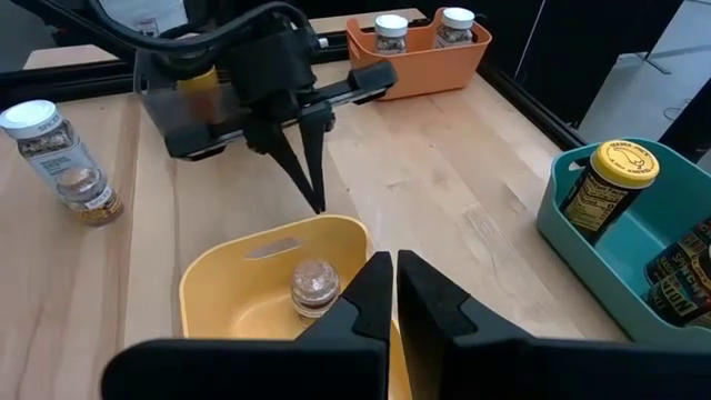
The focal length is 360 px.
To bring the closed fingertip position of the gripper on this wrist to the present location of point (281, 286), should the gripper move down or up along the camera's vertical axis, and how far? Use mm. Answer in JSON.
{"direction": "down", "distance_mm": 57}

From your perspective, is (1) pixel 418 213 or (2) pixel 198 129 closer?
(2) pixel 198 129

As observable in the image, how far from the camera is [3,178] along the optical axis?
0.420 metres

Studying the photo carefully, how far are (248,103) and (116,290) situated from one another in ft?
0.718

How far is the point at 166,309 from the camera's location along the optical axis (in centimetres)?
32.0

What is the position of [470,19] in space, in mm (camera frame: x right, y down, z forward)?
(158, -256, 503)

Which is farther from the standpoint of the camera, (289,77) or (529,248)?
(529,248)

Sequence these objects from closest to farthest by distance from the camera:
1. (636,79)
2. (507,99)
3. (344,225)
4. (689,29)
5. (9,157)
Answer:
(344,225) < (9,157) < (507,99) < (636,79) < (689,29)

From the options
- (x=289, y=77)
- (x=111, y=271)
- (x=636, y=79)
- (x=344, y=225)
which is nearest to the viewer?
(x=289, y=77)

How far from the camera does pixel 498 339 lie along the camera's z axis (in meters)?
0.058

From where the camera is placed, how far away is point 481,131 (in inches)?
19.98

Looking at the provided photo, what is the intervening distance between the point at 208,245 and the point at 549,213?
0.345 meters

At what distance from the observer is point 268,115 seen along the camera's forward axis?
0.901 ft

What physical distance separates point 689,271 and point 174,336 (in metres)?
0.412

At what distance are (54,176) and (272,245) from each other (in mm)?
249

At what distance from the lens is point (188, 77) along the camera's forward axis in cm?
41.0

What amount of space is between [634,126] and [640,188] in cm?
223.4

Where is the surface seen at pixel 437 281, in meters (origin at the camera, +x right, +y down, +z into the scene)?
(0.018, 0.018, 0.082)

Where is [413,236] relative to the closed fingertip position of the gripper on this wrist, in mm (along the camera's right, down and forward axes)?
(49, 18, 274)

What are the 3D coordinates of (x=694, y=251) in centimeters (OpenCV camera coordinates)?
(28.8, 4.3, 30.6)

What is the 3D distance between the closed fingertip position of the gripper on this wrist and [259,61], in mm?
206

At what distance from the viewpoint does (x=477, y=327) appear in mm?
61

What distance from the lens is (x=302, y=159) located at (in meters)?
0.457

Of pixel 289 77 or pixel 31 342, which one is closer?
pixel 289 77

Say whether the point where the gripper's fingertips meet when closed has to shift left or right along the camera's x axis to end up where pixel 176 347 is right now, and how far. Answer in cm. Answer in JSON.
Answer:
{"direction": "left", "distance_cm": 2.9}

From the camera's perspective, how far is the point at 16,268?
342 mm

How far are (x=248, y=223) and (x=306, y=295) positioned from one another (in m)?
0.145
